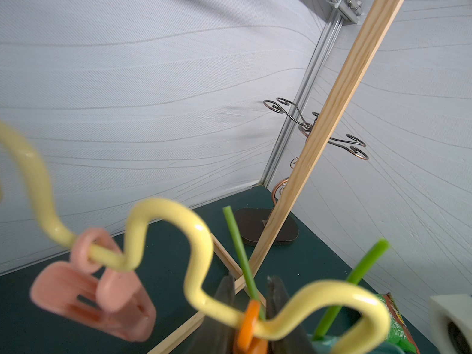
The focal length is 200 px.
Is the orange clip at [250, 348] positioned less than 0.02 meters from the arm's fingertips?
no
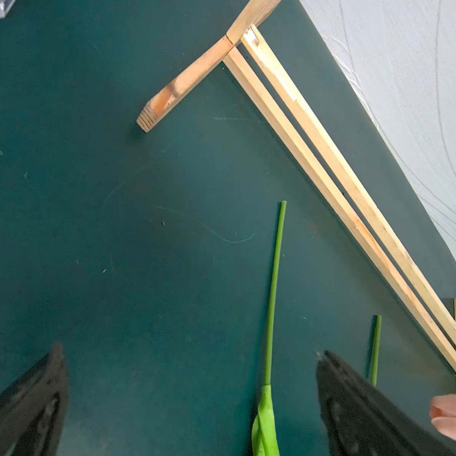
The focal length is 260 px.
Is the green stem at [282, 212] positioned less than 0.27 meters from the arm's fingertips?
yes
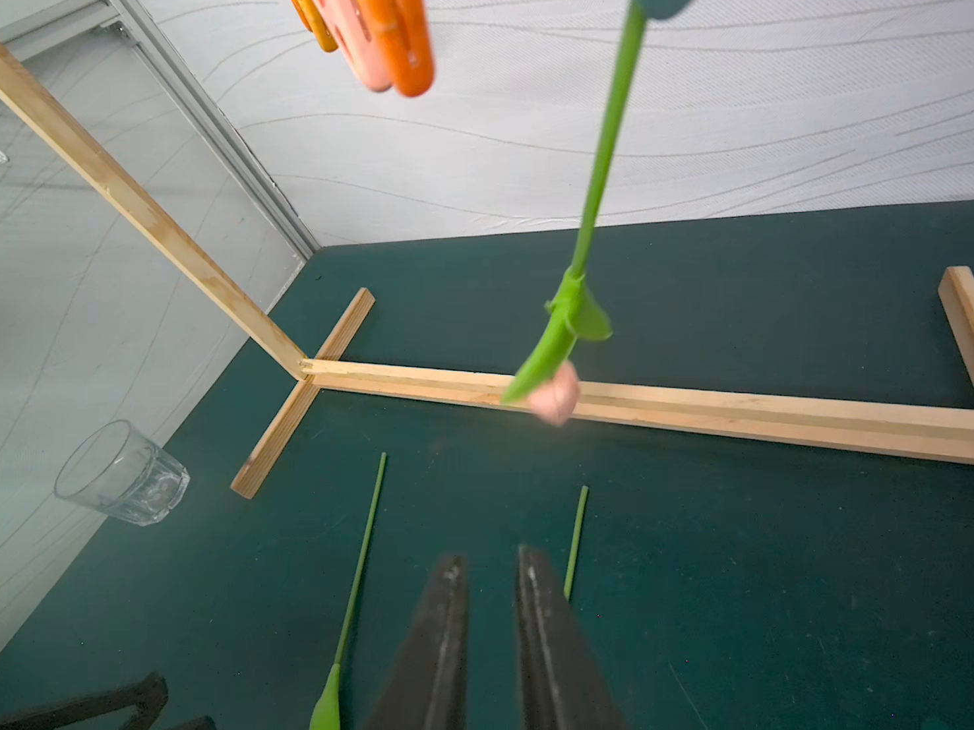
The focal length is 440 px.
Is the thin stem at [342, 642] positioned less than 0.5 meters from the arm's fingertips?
yes
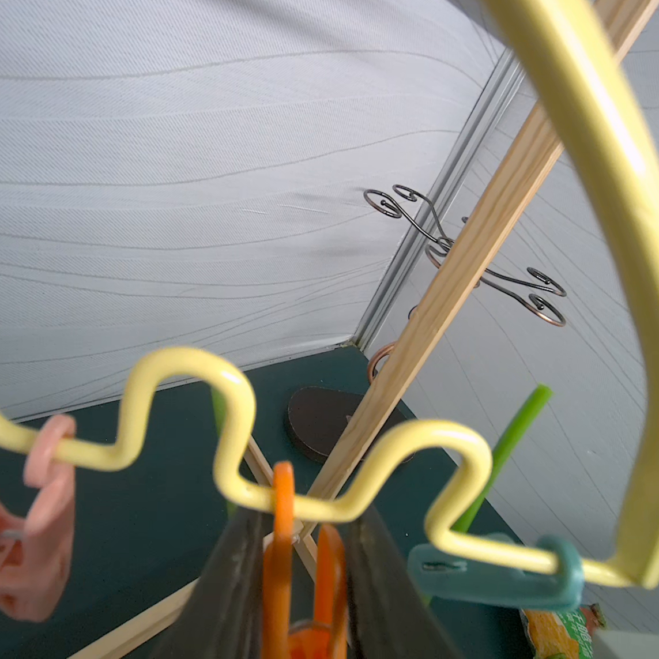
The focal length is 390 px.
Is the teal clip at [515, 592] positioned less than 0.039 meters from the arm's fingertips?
no
